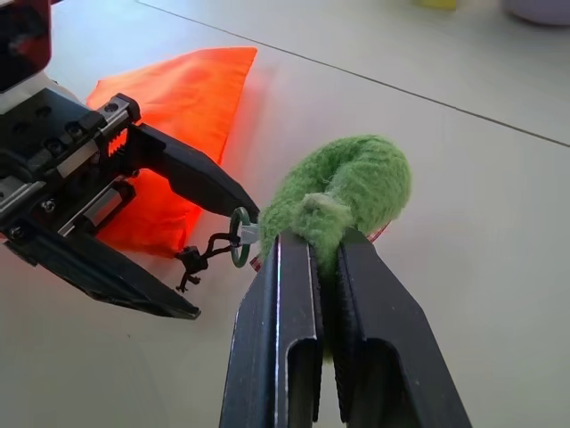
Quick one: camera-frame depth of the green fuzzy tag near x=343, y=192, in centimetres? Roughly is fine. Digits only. 10
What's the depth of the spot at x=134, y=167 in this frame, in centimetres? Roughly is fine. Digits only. 18
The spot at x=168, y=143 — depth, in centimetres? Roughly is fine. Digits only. 16
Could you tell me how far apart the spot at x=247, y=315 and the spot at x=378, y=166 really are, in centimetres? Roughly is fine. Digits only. 6
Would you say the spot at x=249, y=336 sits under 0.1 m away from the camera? Yep
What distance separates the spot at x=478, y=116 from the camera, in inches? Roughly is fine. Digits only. 10
